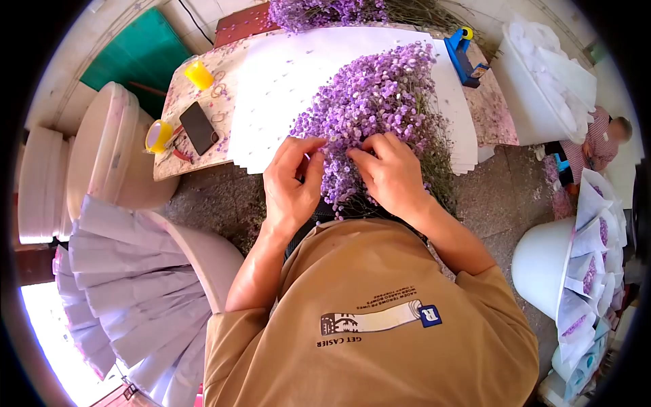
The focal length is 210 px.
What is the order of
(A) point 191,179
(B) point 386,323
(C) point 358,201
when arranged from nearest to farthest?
(B) point 386,323
(C) point 358,201
(A) point 191,179

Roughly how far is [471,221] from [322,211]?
3.724 feet

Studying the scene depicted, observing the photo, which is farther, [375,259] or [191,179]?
[191,179]

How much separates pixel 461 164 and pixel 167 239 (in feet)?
3.339

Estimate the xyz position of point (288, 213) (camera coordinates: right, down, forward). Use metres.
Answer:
(-0.055, 0.002, 0.258)

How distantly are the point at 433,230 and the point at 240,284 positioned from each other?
0.328 metres

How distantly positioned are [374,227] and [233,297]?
283mm

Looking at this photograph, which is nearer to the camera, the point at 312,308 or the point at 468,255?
the point at 312,308

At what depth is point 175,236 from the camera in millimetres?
503

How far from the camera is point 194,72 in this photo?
0.410 meters

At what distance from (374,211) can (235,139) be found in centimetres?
38.5

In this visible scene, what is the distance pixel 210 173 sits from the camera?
1133mm

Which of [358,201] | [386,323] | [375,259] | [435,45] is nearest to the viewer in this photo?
[386,323]

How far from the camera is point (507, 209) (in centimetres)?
110.7

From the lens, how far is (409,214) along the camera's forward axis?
29.4 cm

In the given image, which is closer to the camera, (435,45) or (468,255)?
(468,255)

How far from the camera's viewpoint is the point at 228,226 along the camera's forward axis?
1.114 m

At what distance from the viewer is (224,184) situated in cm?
113.9

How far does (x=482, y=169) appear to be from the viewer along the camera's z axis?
3.517ft

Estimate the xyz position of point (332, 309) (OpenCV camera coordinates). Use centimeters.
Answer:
(0.0, 11.9, 23.6)

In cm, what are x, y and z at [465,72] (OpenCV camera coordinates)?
(41.6, -43.7, 44.4)

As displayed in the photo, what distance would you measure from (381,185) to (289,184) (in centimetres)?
12.4

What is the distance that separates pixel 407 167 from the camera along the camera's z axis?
0.279 meters
